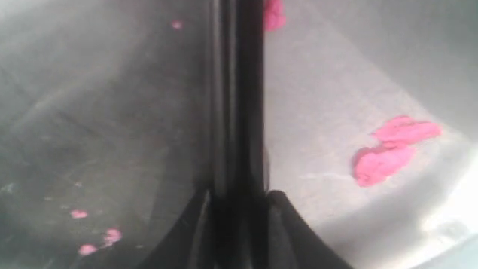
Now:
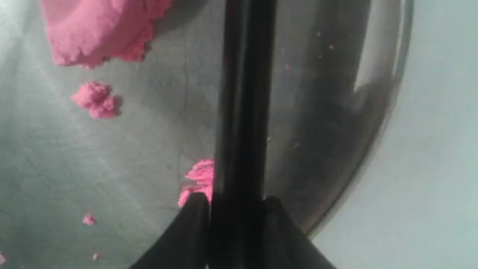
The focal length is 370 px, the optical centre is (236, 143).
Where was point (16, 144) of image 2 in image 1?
[175, 94]
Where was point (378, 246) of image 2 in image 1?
out of view
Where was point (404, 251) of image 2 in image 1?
out of view
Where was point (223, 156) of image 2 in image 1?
moved
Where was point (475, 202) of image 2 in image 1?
out of view
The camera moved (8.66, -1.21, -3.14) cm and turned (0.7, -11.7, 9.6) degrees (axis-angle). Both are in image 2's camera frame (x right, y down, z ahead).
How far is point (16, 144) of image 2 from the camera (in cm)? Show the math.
Same point in image 1: (175, 94)
Lens distortion: small
Corrected for the turn = (175, 94) rotated by (-0.7, 11.7, -9.6) degrees = (244, 104)
Shift in x = 244 − 16 = 228 px
Pixels from centre = 244 − 236 = 8 px
Depth = (focal length × move right − pixels from centre × move ahead) / shift = (370 × 8.66 − 8 × (-3.14)) / 228 = (3204.2 − (-25.12)) / 228 = 3229.32 / 228 = 14.2 cm
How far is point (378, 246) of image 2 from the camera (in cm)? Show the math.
Same point in image 1: out of view, so can't triangulate
Estimated depth ≈ 16.9 cm
